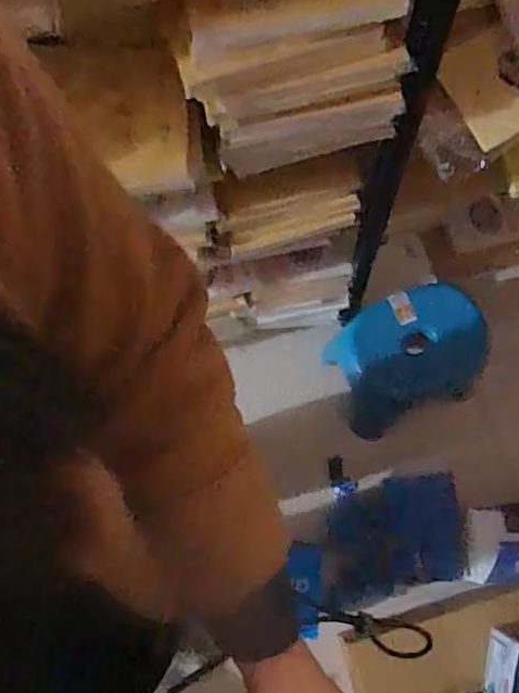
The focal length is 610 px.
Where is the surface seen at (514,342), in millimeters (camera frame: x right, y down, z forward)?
(596, -6, 1396)

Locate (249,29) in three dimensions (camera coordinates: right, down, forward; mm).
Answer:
(-7, -258, 526)

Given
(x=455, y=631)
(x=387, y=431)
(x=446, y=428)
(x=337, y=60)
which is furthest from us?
(x=446, y=428)

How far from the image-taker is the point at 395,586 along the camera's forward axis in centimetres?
113.3

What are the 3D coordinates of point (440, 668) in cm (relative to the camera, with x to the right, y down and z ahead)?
(32.9, 58.6, 104.3)

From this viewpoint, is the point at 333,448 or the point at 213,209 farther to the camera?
the point at 333,448

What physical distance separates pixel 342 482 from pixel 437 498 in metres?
0.195

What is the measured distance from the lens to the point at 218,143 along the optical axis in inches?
24.50

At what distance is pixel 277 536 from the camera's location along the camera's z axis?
1.223 m

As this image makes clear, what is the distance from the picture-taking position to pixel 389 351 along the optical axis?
1164 mm

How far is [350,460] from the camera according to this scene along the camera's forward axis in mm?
1244

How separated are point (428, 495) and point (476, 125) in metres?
0.723

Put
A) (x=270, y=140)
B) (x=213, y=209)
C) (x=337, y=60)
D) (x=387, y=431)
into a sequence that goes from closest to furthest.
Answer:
1. (x=337, y=60)
2. (x=270, y=140)
3. (x=213, y=209)
4. (x=387, y=431)

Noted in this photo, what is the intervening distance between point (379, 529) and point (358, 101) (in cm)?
82.2

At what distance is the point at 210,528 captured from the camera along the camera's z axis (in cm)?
125.7

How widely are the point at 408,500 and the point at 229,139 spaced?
2.712ft

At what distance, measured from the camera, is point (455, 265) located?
1.301m

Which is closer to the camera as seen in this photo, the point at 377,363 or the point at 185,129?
the point at 185,129

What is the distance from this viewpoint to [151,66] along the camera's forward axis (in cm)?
57.5

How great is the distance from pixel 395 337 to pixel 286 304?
224mm

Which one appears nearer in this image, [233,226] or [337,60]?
[337,60]

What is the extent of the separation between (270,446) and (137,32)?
34.90 inches

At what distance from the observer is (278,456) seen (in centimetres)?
127.7
